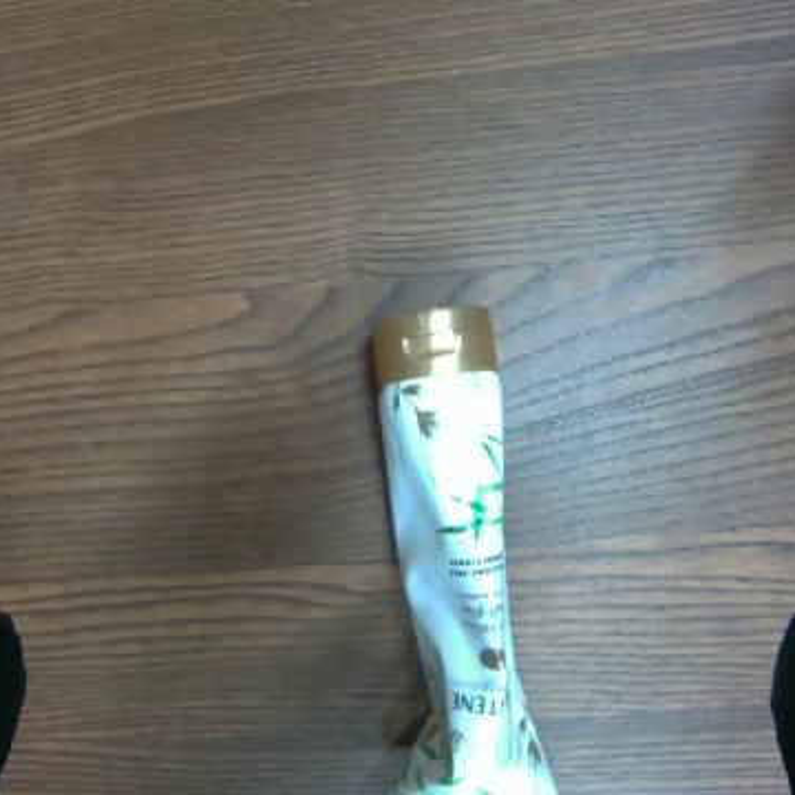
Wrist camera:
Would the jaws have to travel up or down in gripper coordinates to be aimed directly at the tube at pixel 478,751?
In gripper coordinates, pointing straight at the tube at pixel 478,751 requires the gripper to move down.
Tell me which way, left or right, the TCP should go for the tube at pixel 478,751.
In this image, the tube at pixel 478,751 sits on the gripper's right.
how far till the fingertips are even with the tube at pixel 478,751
For the fingertips to be even with the tube at pixel 478,751, the arm must advance 10.0 centimeters.
